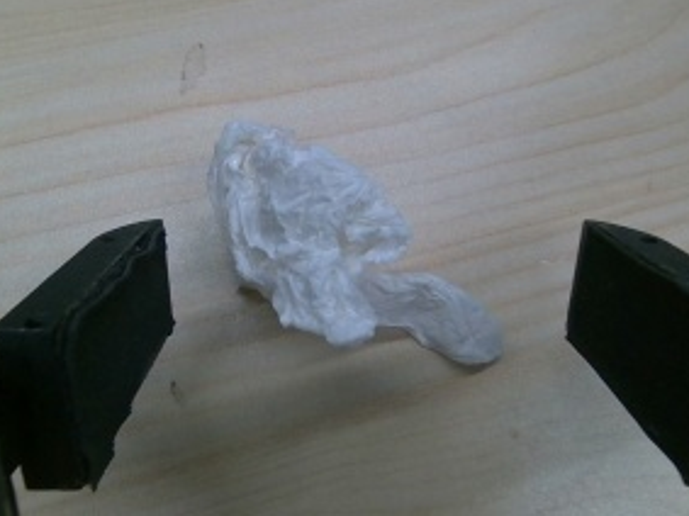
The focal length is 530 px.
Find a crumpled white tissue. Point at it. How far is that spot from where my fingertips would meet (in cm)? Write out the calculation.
Where the fingertips would meet: pixel (371, 259), depth ≈ 11.4 cm
Crumpled white tissue: pixel (327, 244), depth ≈ 9.4 cm
Ahead = object depth − fingertip depth = 9.4 − 11.4 = -2.0 cm
Right of the fingertips ≈ -0.9 cm
Down from the fingertips ≈ -0.4 cm
Straight-line distance = √(ahead² + right² + down²) = √((-2.0)² + (-0.9)² + (-0.4)²) = 2.2 cm
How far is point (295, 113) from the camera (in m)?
0.136
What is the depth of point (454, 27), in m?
0.148
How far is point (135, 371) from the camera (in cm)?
8.1
